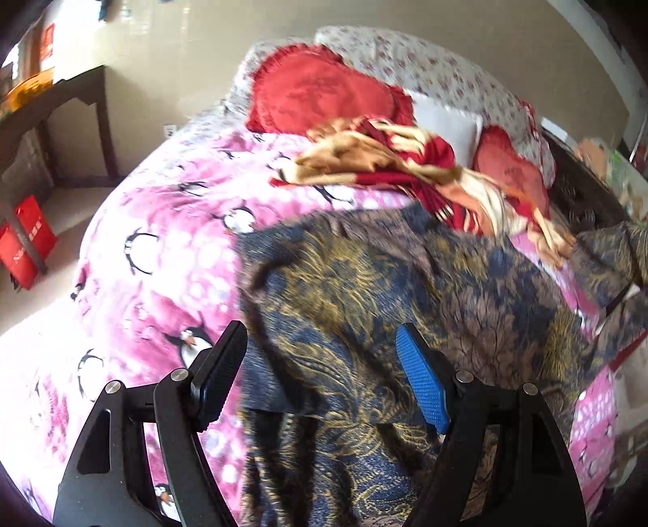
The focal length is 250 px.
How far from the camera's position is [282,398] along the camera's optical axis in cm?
15.1

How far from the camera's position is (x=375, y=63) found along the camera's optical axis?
0.561m

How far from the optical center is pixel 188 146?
456 millimetres

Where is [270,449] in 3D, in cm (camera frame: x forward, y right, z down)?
(13.5, -3.5, 12.7)

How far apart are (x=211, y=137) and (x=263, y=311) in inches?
19.87

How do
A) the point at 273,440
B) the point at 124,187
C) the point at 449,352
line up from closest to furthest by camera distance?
1. the point at 273,440
2. the point at 449,352
3. the point at 124,187

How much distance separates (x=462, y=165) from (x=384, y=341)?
65.6 centimetres

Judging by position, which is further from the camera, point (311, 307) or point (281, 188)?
point (281, 188)

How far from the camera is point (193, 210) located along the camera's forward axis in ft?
0.768

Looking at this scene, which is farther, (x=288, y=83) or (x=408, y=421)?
(x=288, y=83)

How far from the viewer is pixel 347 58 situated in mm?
558

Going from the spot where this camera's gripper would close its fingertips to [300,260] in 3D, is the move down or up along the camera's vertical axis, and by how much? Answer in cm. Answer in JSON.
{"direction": "up", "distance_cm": 3.9}

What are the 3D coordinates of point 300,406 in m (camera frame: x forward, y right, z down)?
(0.154, -0.014, 0.098)

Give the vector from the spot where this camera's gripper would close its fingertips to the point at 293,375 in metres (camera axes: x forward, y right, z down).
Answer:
(0.034, -0.019, 0.044)

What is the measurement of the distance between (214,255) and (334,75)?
0.588 meters

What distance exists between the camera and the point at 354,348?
17.7cm

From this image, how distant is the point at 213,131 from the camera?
525 mm

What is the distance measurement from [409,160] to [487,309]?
20.8 cm

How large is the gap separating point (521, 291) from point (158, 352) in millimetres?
388

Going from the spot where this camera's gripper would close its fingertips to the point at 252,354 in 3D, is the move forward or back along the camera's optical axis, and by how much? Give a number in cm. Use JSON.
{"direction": "forward", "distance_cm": 3.5}

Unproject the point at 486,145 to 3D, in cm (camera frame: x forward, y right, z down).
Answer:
(64.5, 56.7, -40.9)

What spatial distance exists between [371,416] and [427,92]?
848mm

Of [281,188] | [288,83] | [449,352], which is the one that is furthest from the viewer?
[288,83]

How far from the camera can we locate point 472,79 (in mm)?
554

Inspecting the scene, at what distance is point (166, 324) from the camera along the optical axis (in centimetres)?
17.5

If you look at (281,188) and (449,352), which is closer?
(449,352)

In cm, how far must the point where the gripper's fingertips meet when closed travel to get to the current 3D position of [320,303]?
6.1
